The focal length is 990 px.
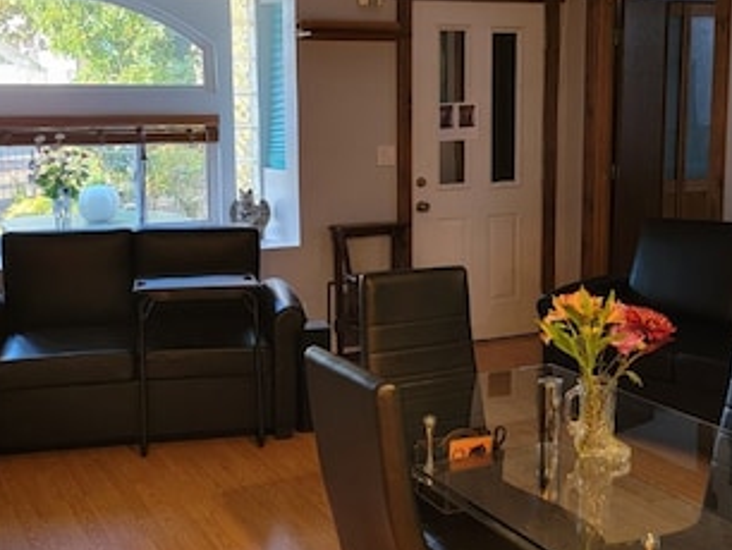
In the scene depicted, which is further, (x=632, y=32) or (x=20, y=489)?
(x=632, y=32)

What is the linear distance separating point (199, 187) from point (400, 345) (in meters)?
2.90

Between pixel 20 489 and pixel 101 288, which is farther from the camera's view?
pixel 101 288

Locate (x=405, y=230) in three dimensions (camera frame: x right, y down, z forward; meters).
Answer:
(0.23, -0.26, 5.64)

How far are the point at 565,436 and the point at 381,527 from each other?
0.90 metres

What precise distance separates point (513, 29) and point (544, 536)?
4.31 metres

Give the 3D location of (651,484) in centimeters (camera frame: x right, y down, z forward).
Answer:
(65, 47, 228)

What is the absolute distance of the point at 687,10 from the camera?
616 cm

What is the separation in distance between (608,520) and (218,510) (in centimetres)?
198

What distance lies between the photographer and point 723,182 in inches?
200

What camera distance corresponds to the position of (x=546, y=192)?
19.9 feet

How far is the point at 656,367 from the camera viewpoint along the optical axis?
13.7 ft

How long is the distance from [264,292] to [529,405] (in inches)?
77.1

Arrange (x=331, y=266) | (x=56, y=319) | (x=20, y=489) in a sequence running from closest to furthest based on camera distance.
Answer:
(x=20, y=489) → (x=56, y=319) → (x=331, y=266)

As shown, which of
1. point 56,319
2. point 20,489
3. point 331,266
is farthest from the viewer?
point 331,266

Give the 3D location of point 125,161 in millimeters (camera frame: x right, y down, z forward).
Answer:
(-1294, -615, 5334)

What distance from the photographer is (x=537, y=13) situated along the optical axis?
19.2ft

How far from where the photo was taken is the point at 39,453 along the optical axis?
14.2 ft

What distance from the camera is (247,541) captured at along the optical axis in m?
3.49

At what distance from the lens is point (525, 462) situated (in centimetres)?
241

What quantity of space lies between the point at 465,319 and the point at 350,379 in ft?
4.26

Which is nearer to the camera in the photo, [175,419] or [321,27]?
[175,419]

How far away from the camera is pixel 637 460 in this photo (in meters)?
2.40
